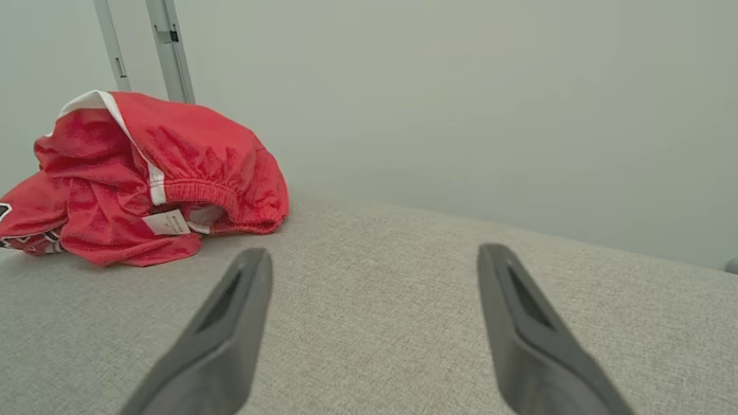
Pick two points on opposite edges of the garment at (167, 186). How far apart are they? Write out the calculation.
Actual size ≈ 20.7 cm
Endpoints: (40, 166), (286, 206)
Size in the image = √((286 − 40)² + (206 − 166)²) = 249 px
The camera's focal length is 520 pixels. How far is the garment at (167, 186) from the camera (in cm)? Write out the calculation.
Distance from the camera = focal length × actual size / size in the image = 520 × 20.7 / 249 = 43.2 cm
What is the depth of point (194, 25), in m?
0.955
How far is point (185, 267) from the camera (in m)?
0.420
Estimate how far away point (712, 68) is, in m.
0.553
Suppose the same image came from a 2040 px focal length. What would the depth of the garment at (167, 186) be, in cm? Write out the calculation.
Distance from the camera = focal length × actual size / size in the image = 2040 × 20.7 / 249 = 169.6 cm
